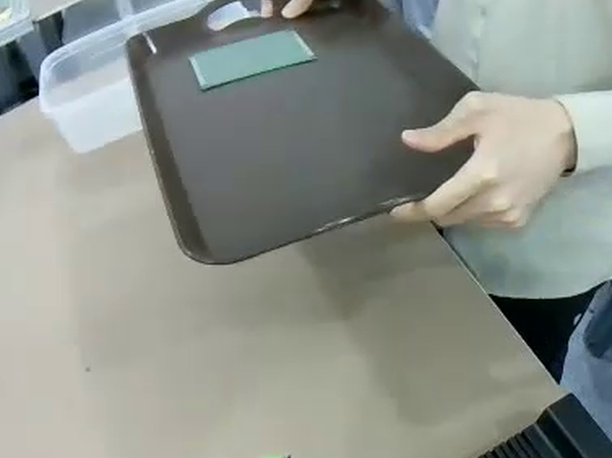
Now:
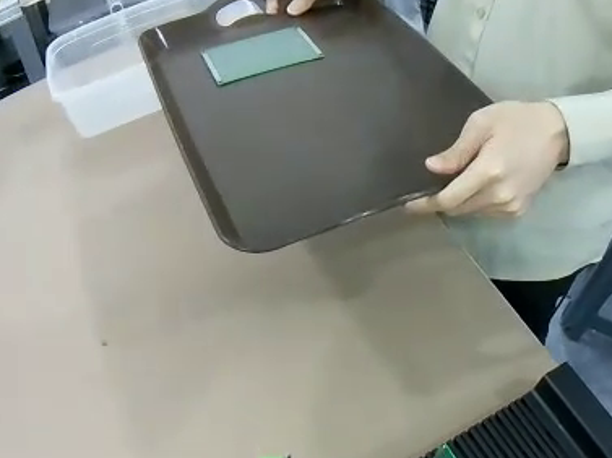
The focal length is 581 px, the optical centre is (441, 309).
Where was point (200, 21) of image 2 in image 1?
[191, 26]
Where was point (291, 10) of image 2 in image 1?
[286, 13]
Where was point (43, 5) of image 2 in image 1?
[58, 19]
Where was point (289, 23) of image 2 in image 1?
[284, 26]
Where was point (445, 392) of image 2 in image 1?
[440, 424]
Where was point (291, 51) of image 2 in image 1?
[282, 53]
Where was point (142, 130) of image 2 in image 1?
[138, 145]
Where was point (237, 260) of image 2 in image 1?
[226, 280]
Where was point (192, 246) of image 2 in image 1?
[180, 265]
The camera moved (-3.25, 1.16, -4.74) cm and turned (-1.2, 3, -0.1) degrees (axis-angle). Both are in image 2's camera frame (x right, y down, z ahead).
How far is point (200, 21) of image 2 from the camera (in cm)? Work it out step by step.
In image 1: (191, 26)
Lens distortion: too large to triangulate
Depth: about 58.5 cm
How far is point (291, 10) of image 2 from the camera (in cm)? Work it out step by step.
In image 1: (286, 13)
Lens distortion: too large to triangulate
Depth: about 62.0 cm
